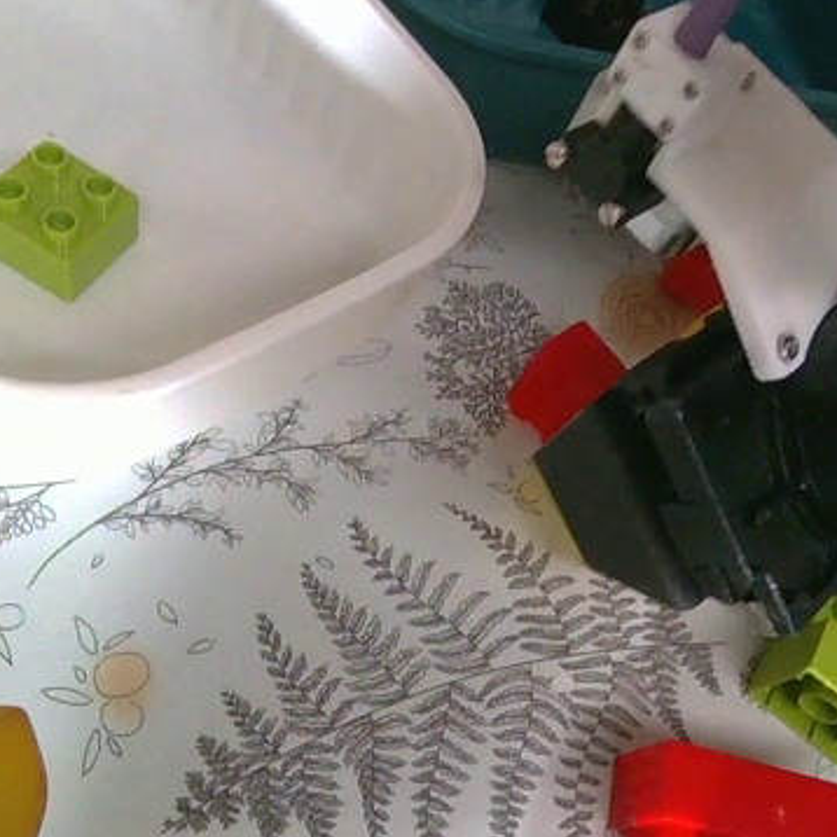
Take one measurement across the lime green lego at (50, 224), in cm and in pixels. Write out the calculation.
True span: about 3.5 cm
Endpoints: (20, 271), (89, 166)
Apparent span = sqrt((89 - 20)^2 + (271 - 166)^2) = 126 px
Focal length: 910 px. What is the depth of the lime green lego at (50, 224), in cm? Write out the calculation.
Depth = focal length * true span / apparent span = 910 * 3.5 / 126 = 25.3 cm
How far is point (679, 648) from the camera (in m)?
0.273
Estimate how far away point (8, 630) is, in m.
0.216
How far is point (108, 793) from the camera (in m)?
0.207
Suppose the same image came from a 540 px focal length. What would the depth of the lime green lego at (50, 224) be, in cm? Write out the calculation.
Depth = focal length * true span / apparent span = 540 * 3.5 / 126 = 15.0 cm
